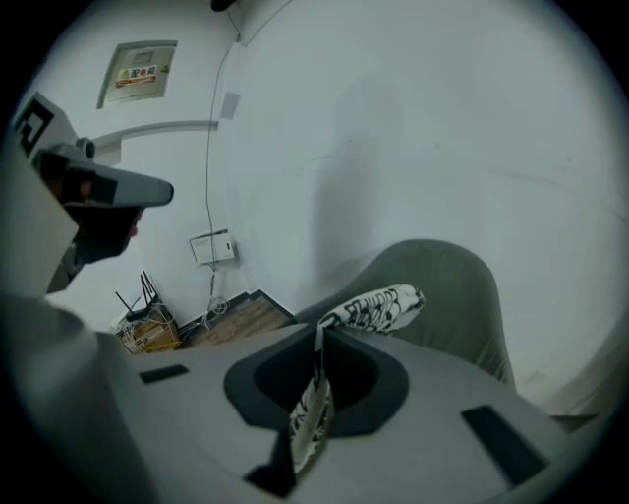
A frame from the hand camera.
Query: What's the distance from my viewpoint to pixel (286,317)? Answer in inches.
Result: 43.0
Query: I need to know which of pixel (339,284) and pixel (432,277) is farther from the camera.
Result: pixel (339,284)
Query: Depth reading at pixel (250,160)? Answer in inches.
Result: 30.3
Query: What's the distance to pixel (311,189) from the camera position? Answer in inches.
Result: 22.2
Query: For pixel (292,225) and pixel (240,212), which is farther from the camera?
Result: pixel (240,212)
